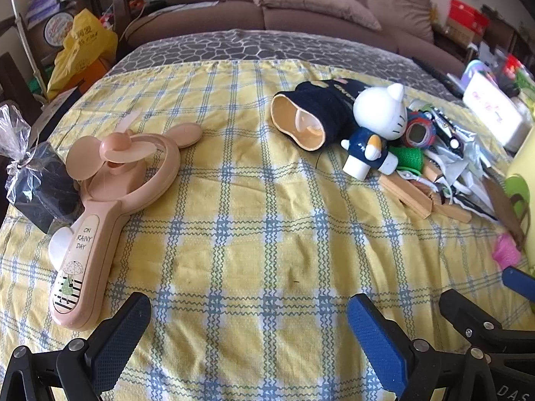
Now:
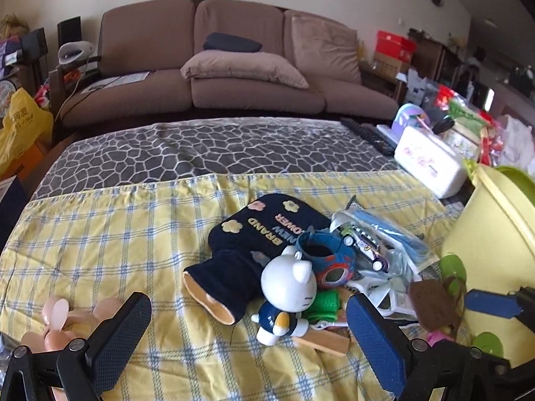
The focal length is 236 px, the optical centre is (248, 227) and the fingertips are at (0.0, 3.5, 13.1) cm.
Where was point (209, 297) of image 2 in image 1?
[300, 113]
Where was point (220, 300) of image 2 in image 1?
[313, 112]
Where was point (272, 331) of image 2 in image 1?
[363, 155]
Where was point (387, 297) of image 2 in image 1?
[463, 176]
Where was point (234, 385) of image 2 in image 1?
[319, 202]
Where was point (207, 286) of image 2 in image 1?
[301, 102]
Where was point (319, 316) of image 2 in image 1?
[404, 168]
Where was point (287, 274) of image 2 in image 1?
[383, 92]
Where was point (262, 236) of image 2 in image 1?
[347, 97]
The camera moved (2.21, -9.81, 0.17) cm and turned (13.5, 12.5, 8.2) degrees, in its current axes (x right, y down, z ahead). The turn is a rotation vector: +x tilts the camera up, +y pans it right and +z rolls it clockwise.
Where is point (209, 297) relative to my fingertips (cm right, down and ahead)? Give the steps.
Same point in image 1: (300, 113)
Lens distortion: too large to triangulate
Depth by eye ≈ 16.7 cm
Right of the camera ≈ -2.9 cm
Down from the camera ≈ 5.1 cm
Offset = (right, down, depth) − fingertips = (-2.9, 5.1, 16.7) − (0.0, 3.5, 13.1) = (-2.9, 1.6, 3.6) cm
Between the fingers? no
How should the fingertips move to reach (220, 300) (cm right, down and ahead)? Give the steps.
Same point in image 1: (313, 112)
Lens distortion: too large to triangulate
Depth by eye ≈ 16.4 cm
Right of the camera = (x − centre x) × depth / focal length = (220 − 248) × 16.4 / 236 = -1.9 cm
Down from the camera = (y − centre y) × depth / focal length = (300 − 227) × 16.4 / 236 = 5.1 cm
Offset = (right, down, depth) − fingertips = (-1.9, 5.1, 16.4) − (0.0, 3.5, 13.1) = (-1.9, 1.6, 3.3) cm
Between the fingers? no
